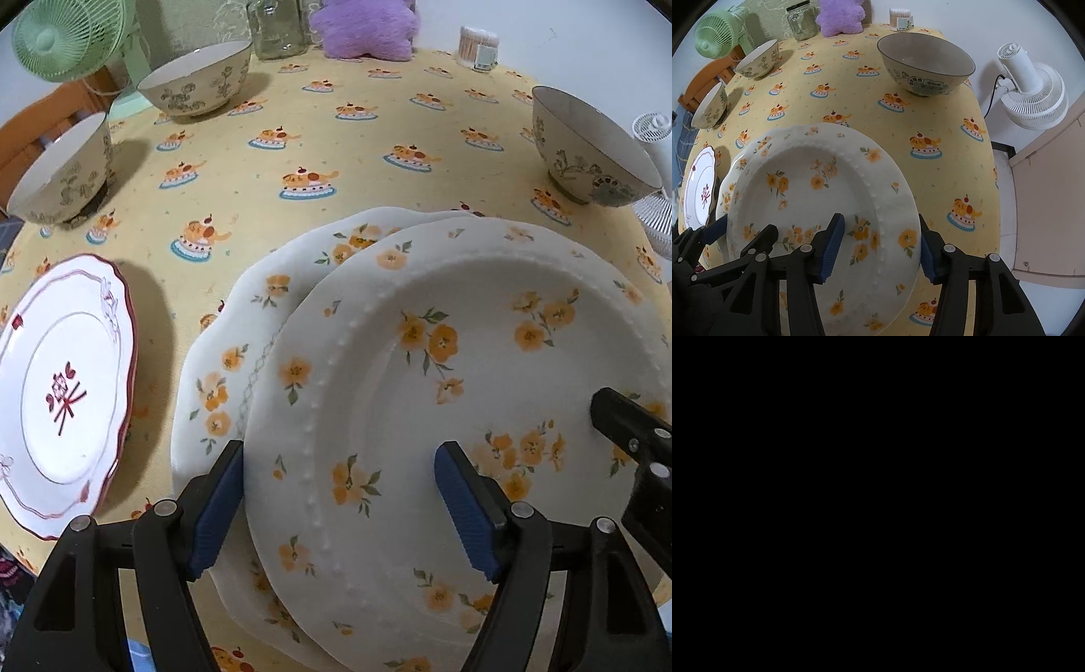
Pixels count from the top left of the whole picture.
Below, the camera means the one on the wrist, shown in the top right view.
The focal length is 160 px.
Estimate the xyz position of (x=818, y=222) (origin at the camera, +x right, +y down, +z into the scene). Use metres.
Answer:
(-0.054, 0.042, 0.135)

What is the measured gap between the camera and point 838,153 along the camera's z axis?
0.12 meters

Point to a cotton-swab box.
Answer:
[900,15]

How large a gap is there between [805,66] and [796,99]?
0.371 feet

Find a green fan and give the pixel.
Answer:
[715,34]

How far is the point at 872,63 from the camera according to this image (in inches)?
9.13

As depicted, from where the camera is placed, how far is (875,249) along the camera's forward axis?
97 millimetres

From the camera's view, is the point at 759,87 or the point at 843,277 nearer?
the point at 843,277

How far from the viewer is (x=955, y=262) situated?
0.06 metres

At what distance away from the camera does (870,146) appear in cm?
11.6

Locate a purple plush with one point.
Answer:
[839, 16]

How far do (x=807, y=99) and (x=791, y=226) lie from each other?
188mm

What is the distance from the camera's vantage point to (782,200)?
141mm

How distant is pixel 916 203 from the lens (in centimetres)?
15.6

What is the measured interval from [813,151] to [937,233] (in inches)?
4.48

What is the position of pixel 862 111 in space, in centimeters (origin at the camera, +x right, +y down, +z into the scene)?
(-1.9, -8.5, 19.4)

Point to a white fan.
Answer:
(1033, 95)

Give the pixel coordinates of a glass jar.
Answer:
(802, 23)

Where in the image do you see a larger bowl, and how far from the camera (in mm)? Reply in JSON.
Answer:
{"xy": [926, 66], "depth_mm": 189}

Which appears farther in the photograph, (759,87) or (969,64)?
(759,87)

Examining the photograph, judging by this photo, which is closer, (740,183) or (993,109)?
(740,183)

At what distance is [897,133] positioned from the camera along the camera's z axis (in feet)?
0.60

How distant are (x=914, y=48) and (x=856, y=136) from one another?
7.26 inches
